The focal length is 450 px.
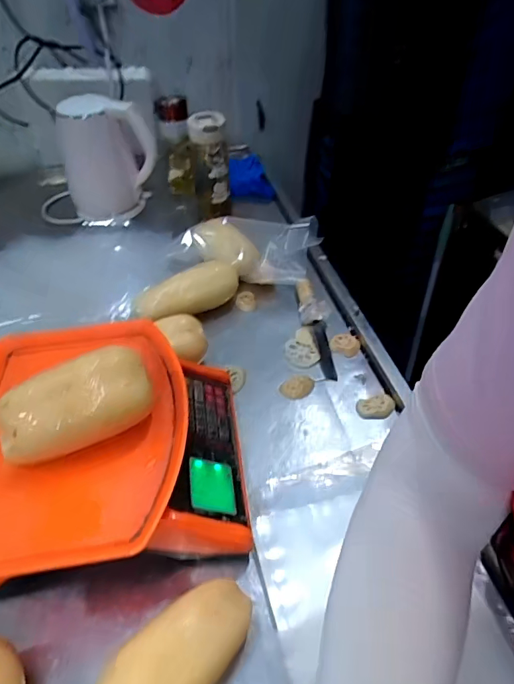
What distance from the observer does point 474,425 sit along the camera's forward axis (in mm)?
260

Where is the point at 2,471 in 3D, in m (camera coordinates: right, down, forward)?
(-0.233, 0.118, 0.417)

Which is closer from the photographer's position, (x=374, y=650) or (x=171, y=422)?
(x=374, y=650)

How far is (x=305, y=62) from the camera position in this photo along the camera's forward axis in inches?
28.57

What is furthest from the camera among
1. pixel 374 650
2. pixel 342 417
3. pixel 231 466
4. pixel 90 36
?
pixel 90 36

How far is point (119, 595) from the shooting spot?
1.517ft

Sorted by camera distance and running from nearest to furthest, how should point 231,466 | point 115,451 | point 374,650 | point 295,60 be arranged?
point 374,650 → point 115,451 → point 231,466 → point 295,60

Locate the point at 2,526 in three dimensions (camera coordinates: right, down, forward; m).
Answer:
(-0.218, 0.159, 0.393)

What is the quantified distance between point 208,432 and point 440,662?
1.063 ft

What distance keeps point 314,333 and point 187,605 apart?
0.409m

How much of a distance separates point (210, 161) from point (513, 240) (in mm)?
700

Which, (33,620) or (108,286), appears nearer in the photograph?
(33,620)

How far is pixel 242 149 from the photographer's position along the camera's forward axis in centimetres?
115.1

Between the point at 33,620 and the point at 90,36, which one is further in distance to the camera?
the point at 90,36

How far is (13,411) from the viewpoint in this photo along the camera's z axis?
41.7 centimetres

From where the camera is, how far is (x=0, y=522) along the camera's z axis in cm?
39.5

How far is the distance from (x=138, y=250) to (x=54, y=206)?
0.889 ft

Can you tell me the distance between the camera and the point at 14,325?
26.84 inches

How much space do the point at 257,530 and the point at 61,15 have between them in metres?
1.040

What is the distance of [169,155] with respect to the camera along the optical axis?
1.008m

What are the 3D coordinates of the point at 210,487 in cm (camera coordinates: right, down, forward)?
(-4.9, 15.7, 49.0)

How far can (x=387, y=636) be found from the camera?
284 millimetres

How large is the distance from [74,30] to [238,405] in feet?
2.863
